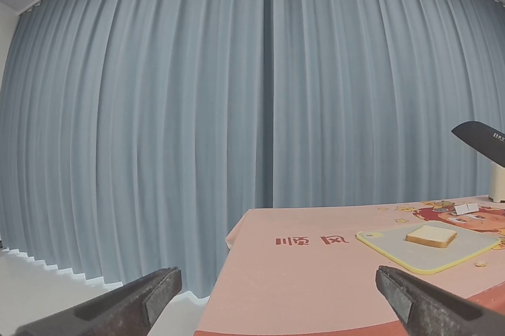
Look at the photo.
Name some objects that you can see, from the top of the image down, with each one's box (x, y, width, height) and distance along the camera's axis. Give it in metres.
grey cutting board: [356, 221, 144, 54], 0.273 m
bread slice: [405, 225, 52, 23], 0.326 m

